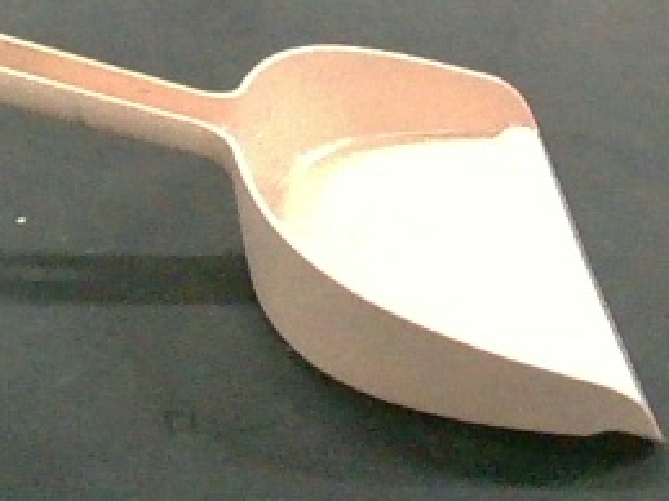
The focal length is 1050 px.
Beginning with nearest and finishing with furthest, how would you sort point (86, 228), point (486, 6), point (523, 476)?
1. point (523, 476)
2. point (86, 228)
3. point (486, 6)

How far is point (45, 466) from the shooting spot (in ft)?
1.183

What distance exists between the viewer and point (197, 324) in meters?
0.426

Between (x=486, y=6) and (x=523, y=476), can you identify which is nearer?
(x=523, y=476)

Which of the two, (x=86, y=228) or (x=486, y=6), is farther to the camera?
(x=486, y=6)

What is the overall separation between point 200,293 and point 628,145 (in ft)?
0.891

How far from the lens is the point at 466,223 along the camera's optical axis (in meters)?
0.494

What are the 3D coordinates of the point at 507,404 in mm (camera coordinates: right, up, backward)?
(60, -53, -374)

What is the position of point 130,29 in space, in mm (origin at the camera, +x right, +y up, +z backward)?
(-133, 144, -661)

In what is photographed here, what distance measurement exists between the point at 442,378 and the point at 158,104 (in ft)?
0.522

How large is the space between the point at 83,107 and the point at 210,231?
4.04 inches

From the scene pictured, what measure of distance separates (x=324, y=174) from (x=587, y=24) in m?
0.307

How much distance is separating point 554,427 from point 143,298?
173mm

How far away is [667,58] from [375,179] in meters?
0.282

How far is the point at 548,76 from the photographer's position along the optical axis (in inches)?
25.74

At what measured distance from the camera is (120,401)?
38.9cm

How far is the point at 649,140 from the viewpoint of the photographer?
0.592 metres

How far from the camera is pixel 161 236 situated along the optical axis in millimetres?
472

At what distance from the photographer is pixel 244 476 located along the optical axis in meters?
0.366

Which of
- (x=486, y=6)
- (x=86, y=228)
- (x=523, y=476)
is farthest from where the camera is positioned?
(x=486, y=6)

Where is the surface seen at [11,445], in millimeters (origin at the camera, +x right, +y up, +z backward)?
(-114, -68, -366)

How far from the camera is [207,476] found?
36.4 centimetres
